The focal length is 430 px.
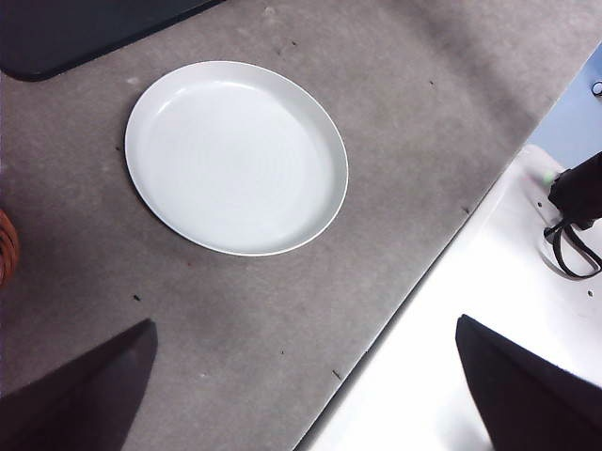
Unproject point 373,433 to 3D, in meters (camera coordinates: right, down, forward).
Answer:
(0.049, 0.156, 0.323)

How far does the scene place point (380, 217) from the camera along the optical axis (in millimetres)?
402

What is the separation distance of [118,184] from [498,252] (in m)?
0.357

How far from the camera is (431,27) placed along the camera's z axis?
53.9cm

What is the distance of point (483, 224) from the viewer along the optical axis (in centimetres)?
44.0

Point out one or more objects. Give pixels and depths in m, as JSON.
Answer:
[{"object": "plate", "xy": [236, 155], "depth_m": 0.371}]

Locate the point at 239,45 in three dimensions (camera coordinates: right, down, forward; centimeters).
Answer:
(-6.8, -17.9, 42.4)

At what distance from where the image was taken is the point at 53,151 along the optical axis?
324mm

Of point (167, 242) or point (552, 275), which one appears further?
point (552, 275)

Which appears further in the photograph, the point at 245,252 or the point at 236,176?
the point at 236,176

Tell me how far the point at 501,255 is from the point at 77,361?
16.40 inches

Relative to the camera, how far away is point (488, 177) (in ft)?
1.544

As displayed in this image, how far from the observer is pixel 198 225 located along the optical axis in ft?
1.101

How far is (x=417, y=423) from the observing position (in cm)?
33.7

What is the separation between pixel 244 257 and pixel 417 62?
327 mm

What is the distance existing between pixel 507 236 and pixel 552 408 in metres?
0.398

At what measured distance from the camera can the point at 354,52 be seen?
47.5 centimetres

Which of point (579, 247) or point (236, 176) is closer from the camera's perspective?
point (236, 176)
